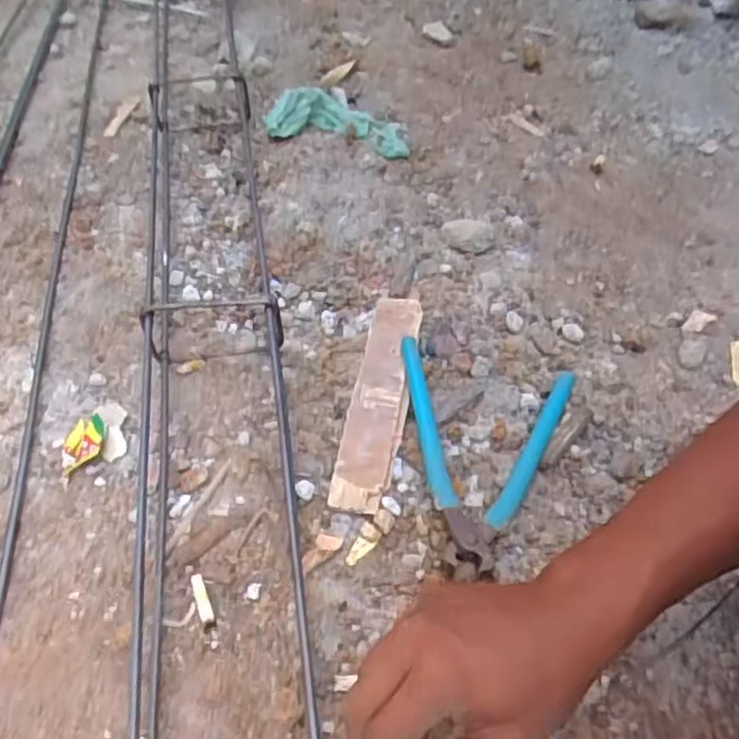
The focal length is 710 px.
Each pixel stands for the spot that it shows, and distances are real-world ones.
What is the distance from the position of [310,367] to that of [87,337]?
0.697 ft

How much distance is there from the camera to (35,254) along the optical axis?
735 mm

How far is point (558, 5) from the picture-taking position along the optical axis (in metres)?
1.115

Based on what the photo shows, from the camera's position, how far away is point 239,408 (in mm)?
617

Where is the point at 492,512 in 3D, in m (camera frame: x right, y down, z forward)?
(0.095, 0.111, 0.557)

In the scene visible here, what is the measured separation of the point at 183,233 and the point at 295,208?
0.414 ft

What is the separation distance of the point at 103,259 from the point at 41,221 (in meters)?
0.099

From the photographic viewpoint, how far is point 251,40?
1092mm

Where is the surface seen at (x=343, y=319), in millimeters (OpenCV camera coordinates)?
(-26, -49, 702)

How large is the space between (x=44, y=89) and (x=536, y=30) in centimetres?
74.1

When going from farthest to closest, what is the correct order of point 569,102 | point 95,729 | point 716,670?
point 569,102 → point 716,670 → point 95,729

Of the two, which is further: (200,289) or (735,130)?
(735,130)

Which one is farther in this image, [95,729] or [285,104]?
[285,104]

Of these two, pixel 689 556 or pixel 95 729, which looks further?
pixel 95 729

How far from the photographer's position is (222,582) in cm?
50.9

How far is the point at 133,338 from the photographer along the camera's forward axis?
0.662m

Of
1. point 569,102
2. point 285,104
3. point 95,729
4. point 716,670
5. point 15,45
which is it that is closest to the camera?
point 95,729

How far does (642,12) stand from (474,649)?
1.083 m

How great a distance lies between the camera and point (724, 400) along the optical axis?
2.207 feet

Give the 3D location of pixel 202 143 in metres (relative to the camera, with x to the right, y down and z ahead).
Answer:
(-0.218, -0.293, 0.915)

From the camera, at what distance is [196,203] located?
81.8 centimetres

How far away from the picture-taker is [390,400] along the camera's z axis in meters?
0.615

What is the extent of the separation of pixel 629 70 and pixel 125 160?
2.358ft
